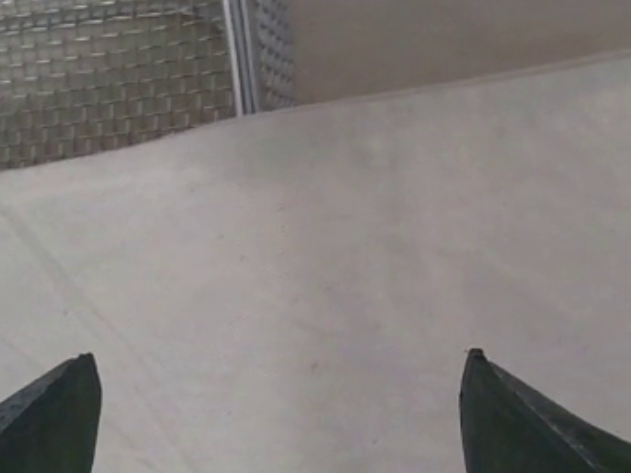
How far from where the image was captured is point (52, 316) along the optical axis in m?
0.23

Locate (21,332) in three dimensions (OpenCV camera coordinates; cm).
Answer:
(-9.1, 3.0, 24.0)

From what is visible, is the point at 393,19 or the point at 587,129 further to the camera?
the point at 393,19

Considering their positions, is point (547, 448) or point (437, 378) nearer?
point (547, 448)

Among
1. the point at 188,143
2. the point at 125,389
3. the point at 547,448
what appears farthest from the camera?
the point at 125,389

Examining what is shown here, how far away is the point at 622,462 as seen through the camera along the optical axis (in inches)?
3.73

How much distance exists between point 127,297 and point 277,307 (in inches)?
2.08

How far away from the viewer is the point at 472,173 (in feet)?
0.65

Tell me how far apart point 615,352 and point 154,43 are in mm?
167

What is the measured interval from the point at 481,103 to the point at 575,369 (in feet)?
0.25

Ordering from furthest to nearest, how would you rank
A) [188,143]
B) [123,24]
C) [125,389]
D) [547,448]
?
[123,24] > [125,389] > [188,143] > [547,448]

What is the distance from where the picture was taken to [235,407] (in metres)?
0.20

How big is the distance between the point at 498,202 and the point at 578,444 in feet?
0.35

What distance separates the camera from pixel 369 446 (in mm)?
197

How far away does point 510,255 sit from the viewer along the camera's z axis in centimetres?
20.6

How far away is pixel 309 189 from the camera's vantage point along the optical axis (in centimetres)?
18.5

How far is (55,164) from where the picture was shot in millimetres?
230

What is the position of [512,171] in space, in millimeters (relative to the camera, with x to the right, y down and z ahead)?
(49, -16, 202)

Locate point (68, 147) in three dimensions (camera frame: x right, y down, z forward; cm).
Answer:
(-8.3, -3.0, 26.4)

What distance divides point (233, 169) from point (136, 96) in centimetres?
8.5

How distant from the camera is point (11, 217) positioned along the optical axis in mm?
239

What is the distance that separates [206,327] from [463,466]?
7.7 cm
